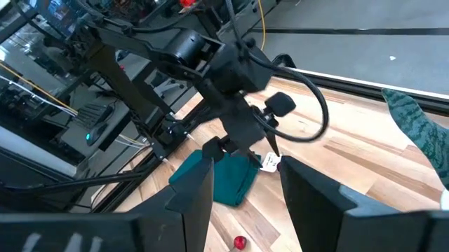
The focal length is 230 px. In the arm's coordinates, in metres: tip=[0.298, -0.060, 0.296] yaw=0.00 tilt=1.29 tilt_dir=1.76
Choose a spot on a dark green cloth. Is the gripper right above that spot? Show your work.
Dark green cloth: pixel (236, 171)
Going straight down, the gripper lands: below the image
Gap right in the image ≈ -0.175 m
Gap up in the image ≈ 0.261 m
Image right, in the arm's axes = (cos(yaw), sin(yaw)) = (cos(0.00), sin(0.00)) = (1.000, 0.000)
Image up, in the arm's axes = (-sin(yaw), cos(yaw)) = (0.000, 1.000)
Move = gap right × image right + gap up × image up = -0.175 × (1.000, 0.000) + 0.261 × (0.000, 1.000) = (-0.175, 0.261) m
New position = tip + move = (0.298, -0.060) + (-0.175, 0.261) = (0.123, 0.201) m
Distance to move = √((-0.175)² + 0.261²) = 0.314 m
Lined up (within 0.02 m)? 0.314 ≥ 0.02, so no
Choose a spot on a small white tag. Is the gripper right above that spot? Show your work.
Small white tag: pixel (271, 160)
Going straight down, the gripper lands: below the image
Gap right in the image ≈ -0.091 m
Gap up in the image ≈ 0.261 m
Image right, in the arm's axes = (cos(yaw), sin(yaw)) = (cos(0.00), sin(0.00)) = (1.000, 0.000)
Image up, in the arm's axes = (-sin(yaw), cos(yaw)) = (0.000, 1.000)
Move = gap right × image right + gap up × image up = -0.091 × (1.000, 0.000) + 0.261 × (0.000, 1.000) = (-0.091, 0.261) m
New position = tip + move = (0.298, -0.060) + (-0.091, 0.261) = (0.207, 0.201) m
Distance to move = √((-0.091)² + 0.261²) = 0.276 m
Lined up (within 0.02 m)? 0.276 ≥ 0.02, so no
